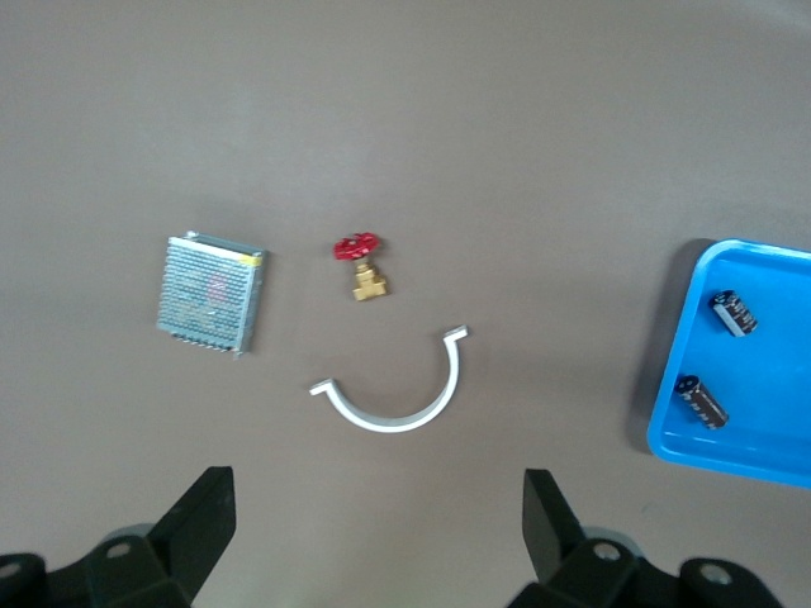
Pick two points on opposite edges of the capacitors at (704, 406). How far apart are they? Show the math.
Actual size ≈ 6.9 cm
Edges: (680, 378), (722, 426)
Apparent size = √((722 - 680)² + (426 - 378)²) = 64 px
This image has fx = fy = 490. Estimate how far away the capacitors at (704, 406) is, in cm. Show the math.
Depth = focal length · actual size / apparent size = 490 · 6.9 / 64 = 52.8 cm
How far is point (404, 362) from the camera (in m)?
0.599
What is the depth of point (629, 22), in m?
0.515
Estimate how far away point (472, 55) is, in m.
0.530
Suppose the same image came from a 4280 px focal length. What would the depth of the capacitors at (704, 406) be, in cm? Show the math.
Depth = focal length · actual size / apparent size = 4280 · 6.9 / 64 = 461.4 cm
